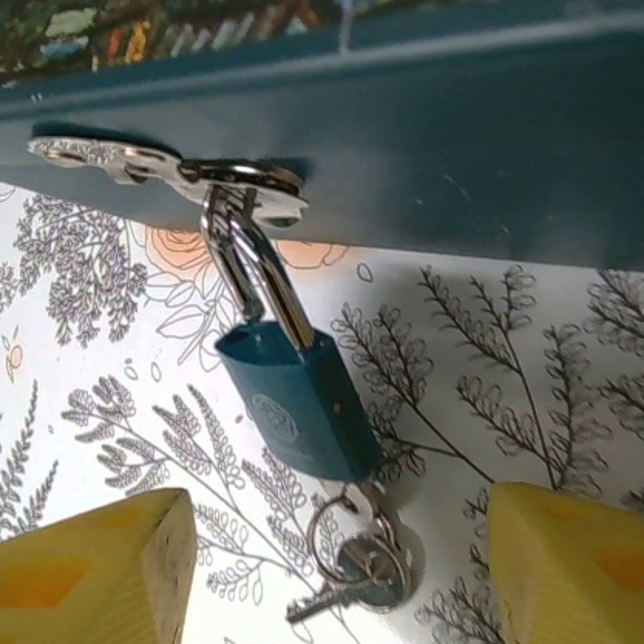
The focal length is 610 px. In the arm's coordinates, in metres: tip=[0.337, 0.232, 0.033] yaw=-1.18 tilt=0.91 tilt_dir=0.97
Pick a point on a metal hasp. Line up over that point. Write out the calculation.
Metal hasp: pixel (167, 169)
Where the gripper would land: (402, 504)
Error right in the image: about 0.006 m, after correcting for the viewing angle (in raw pixels, the point is left of the landing spot)
Error up in the image: about 0.040 m
Image right, in the arm's axes = (cos(yaw), sin(yaw)) = (cos(-1.18), sin(-1.18)) = (0.381, -0.925)
Image up, in the arm's axes = (-sin(yaw), cos(yaw)) = (0.925, 0.381)
Move = error right * image right + error up * image up = 0.006 * (0.381, -0.925) + 0.040 * (0.925, 0.381) = (0.039, 0.010) m
Target = tip + move = (0.337, 0.232) + (0.039, 0.010) = (0.376, 0.242) m
Length of the move = sqrt(0.039^2 + 0.010^2) = 0.040 m
Lined up to begin with (within 0.02 m)? 0.040 >= 0.02, so no
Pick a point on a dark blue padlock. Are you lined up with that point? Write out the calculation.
Dark blue padlock: pixel (300, 400)
Where the gripper would land: (402, 504)
Error right in the image: about 0.000 m
Error up in the image: about 0.016 m
Image right, in the arm's axes = (cos(yaw), sin(yaw)) = (cos(-1.18), sin(-1.18)) = (0.381, -0.925)
Image up, in the arm's axes = (-sin(yaw), cos(yaw)) = (0.925, 0.381)
Move = error right * image right + error up * image up = 0.000 * (0.381, -0.925) + 0.016 * (0.925, 0.381) = (0.015, 0.006) m
Target = tip + move = (0.337, 0.232) + (0.015, 0.006) = (0.352, 0.238) m
Length of the move = sqrt(0.015^2 + 0.006^2) = 0.016 m
Lined up (within 0.02 m)? 0.016 < 0.02, so yes
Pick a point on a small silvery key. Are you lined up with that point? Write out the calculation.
Small silvery key: pixel (360, 576)
Where the gripper would land: (402, 504)
Error right in the image: about -0.010 m
Error up in the image: about -0.013 m
Image right, in the arm's axes = (cos(yaw), sin(yaw)) = (cos(-1.18), sin(-1.18)) = (0.381, -0.925)
Image up, in the arm's axes = (-sin(yaw), cos(yaw)) = (0.925, 0.381)
Move = error right * image right + error up * image up = -0.010 * (0.381, -0.925) + (-0.013) * (0.925, 0.381) = (-0.016, 0.004) m
Target = tip + move = (0.337, 0.232) + (-0.016, 0.004) = (0.321, 0.236) m
Length of the move = sqrt((-0.016)^2 + 0.004^2) = 0.016 m
Lined up (within 0.02 m)? 0.016 < 0.02, so yes
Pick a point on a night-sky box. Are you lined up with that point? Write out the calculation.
Night-sky box: pixel (453, 85)
Where the gripper would land: (402, 504)
Error right in the image: about 0.045 m
Error up in the image: about 0.030 m
Image right, in the arm's axes = (cos(yaw), sin(yaw)) = (cos(-1.18), sin(-1.18)) = (0.381, -0.925)
Image up, in the arm's axes = (-sin(yaw), cos(yaw)) = (0.925, 0.381)
Move = error right * image right + error up * image up = 0.045 * (0.381, -0.925) + 0.030 * (0.925, 0.381) = (0.045, -0.030) m
Target = tip + move = (0.337, 0.232) + (0.045, -0.030) = (0.382, 0.202) m
Length of the move = sqrt(0.045^2 + (-0.030)^2) = 0.054 m
Lined up (within 0.02 m)? 0.054 >= 0.02, so no
